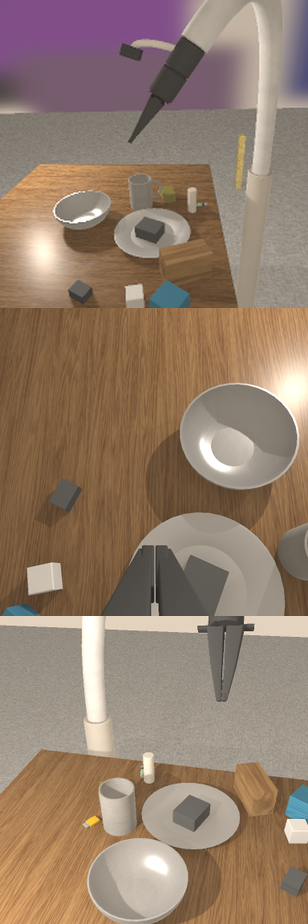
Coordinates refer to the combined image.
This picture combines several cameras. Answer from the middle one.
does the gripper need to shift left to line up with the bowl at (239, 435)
No
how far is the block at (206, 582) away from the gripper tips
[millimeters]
Roughly 269 millimeters.
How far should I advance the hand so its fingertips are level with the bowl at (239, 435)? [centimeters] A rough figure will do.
35 centimeters ahead.
